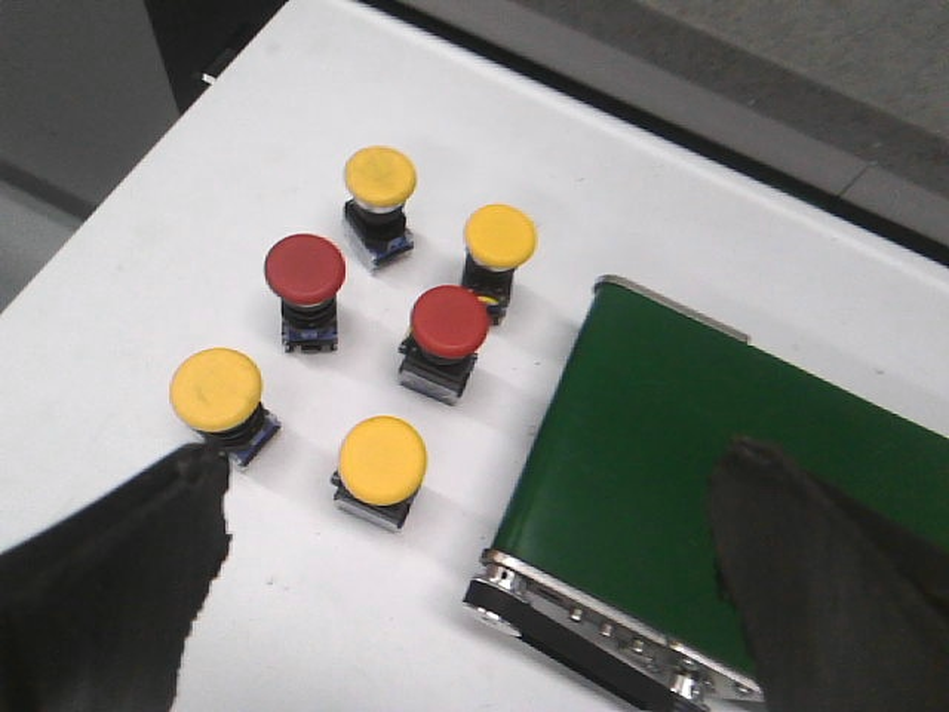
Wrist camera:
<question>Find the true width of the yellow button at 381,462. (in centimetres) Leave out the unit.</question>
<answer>3.8</answer>
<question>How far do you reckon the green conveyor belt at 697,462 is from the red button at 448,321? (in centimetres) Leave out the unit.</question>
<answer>13.5</answer>
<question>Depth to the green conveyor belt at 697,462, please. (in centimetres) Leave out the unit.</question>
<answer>34.2</answer>
